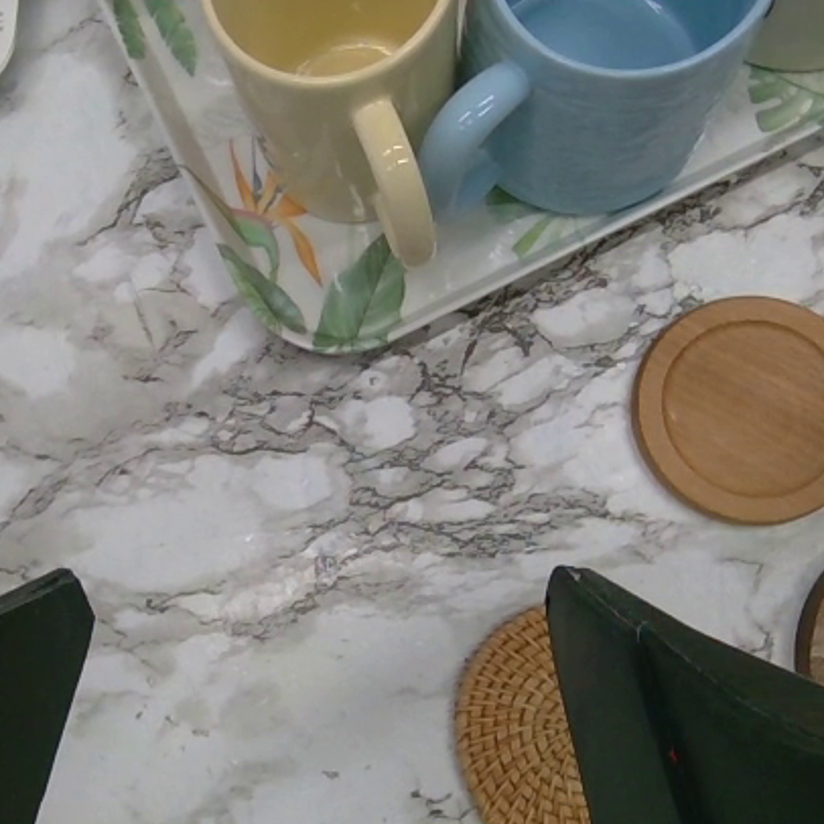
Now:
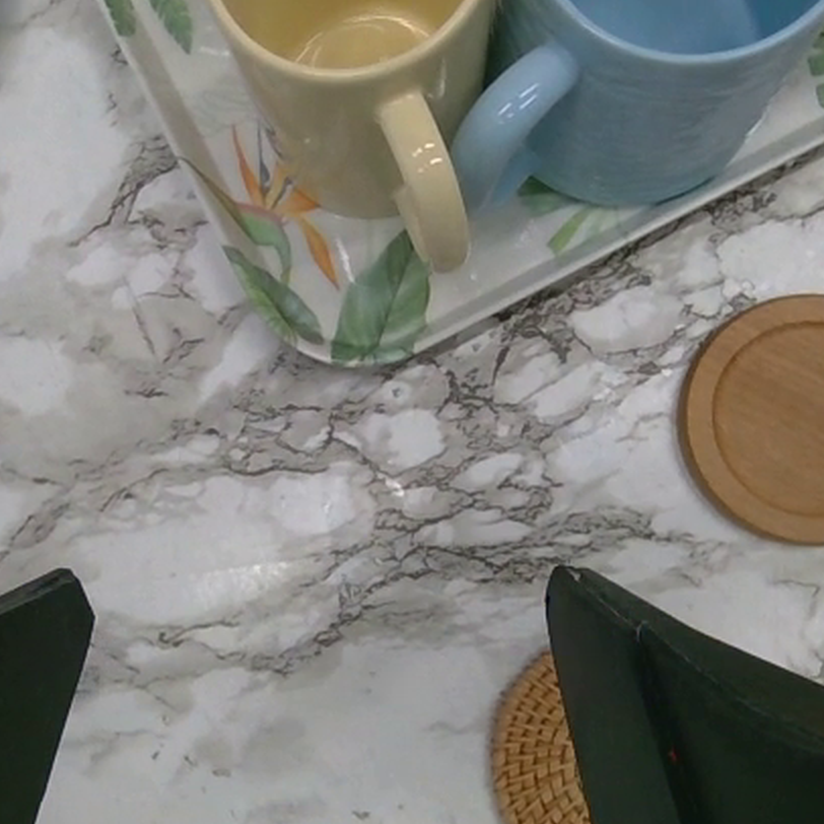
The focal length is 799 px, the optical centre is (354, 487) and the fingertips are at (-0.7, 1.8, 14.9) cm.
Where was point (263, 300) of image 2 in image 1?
[252, 293]
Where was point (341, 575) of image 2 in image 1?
[318, 547]
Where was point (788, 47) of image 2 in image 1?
[719, 61]
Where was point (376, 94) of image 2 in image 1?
[350, 100]
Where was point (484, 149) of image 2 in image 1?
[446, 153]
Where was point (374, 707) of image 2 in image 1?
[345, 672]
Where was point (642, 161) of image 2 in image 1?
[593, 170]
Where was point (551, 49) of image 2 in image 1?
[505, 66]
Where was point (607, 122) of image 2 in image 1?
[560, 133]
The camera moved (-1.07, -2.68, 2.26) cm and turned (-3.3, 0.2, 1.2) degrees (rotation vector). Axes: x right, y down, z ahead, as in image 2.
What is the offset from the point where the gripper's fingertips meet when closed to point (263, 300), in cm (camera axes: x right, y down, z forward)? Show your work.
Match in image 1: (252, 293)
Lens distortion: small
With the camera's turn undone = (252, 293) rotated by (3.3, -0.2, -1.2) degrees = (243, 246)
Shift in y = 246 − 300 = -54 px
Pixels from centre = 246 − 487 = -241 px
Depth = (focal length × move down − pixels from centre × move ahead) / shift = (799 × (-2.68) − (-241) × 2.26) / (-54) = (-2141.32 − (-544.66)) / (-54) = -1596.66 / (-54) = 29.6 cm
Right of the camera = (x − centre x) × depth / focal length = (263 − 354) × 29.6 / 799 = -3.4 cm
Down from the camera = (y − centre y) × depth / focal length = (300 − 487) × 29.6 / 799 = -6.9 cm
From the fingertips = (right, down, depth) − fingertips = (-3.4, -6.9, 29.6) − (-0.7, 1.8, 14.9) = (-2.7, -8.7, 14.7) cm
Is that point where the fingertips would close? no
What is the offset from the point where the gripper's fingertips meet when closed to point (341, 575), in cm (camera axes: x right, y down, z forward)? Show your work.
Match in image 1: (318, 547)
Lens distortion: small
With the camera's turn undone = (318, 547) rotated by (3.3, -0.2, -1.2) degrees = (316, 502)
Shift in y = 502 − 575 = -73 px
Pixels from centre = 502 − 487 = 15 px
Depth = (focal length × move down − pixels from centre × move ahead) / shift = (799 × (-2.68) − 15 × 2.26) / (-73) = (-2141.32 − 33.9) / (-73) = -2175.22 / (-73) = 29.8 cm
Right of the camera = (x − centre x) × depth / focal length = (341 − 354) × 29.8 / 799 = -0.5 cm
Down from the camera = (y − centre y) × depth / focal length = (575 − 487) × 29.8 / 799 = 3.3 cm
From the fingertips = (right, down, depth) − fingertips = (-0.5, 3.3, 29.8) − (-0.7, 1.8, 14.9) = (0.2, 1.5, 14.9) cm
Is that point where the fingertips would close? no
